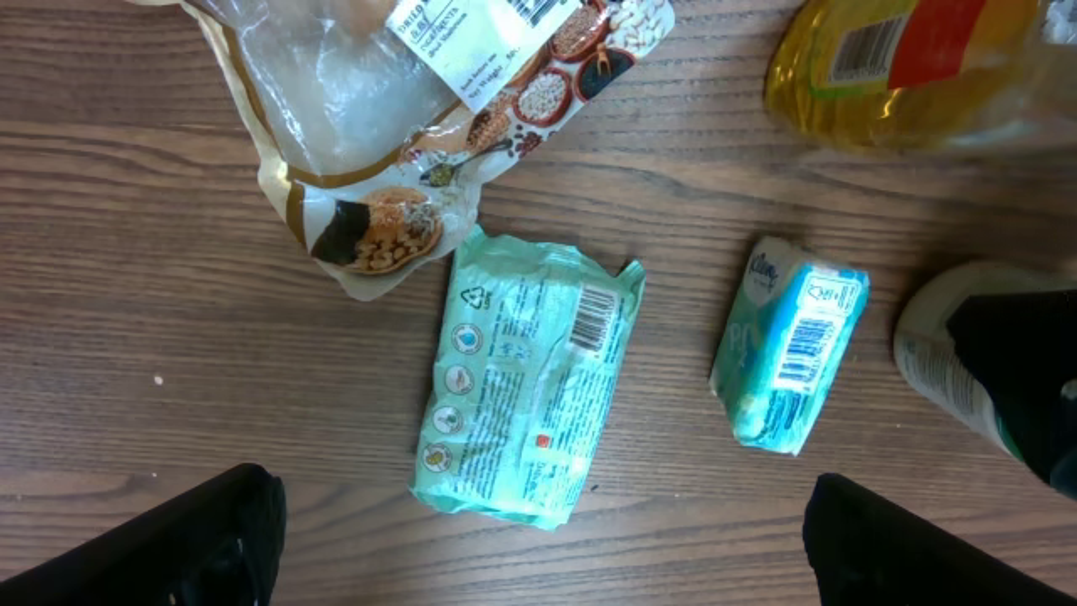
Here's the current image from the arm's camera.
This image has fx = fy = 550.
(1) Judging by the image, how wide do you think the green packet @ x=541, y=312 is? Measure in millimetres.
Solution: 74mm.
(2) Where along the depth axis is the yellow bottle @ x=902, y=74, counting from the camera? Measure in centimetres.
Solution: 13.7cm.
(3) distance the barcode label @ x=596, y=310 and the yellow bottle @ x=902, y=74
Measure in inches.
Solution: 4.8in.
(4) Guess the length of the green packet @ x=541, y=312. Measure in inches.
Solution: 4.9in.
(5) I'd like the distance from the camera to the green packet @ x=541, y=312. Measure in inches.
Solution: 8.6in.
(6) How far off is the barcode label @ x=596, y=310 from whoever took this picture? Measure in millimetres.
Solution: 218mm.
